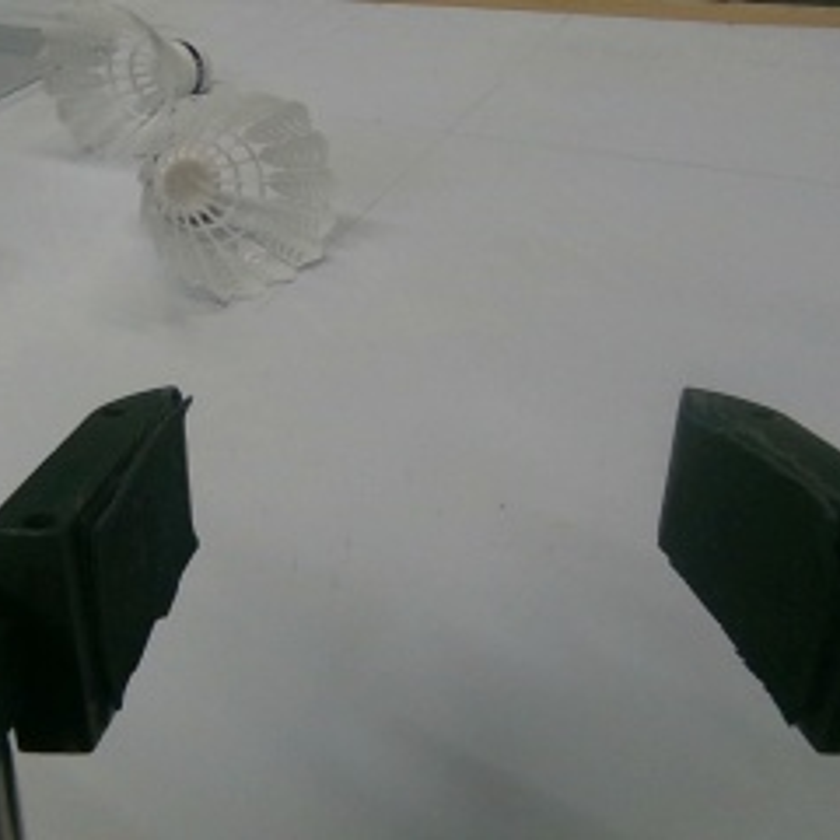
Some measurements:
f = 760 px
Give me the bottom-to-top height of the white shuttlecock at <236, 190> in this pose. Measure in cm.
5.0
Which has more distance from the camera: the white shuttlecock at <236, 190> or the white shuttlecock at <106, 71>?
white shuttlecock at <106, 71>
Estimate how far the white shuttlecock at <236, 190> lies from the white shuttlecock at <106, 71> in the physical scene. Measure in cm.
13.5
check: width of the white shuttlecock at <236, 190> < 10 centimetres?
yes
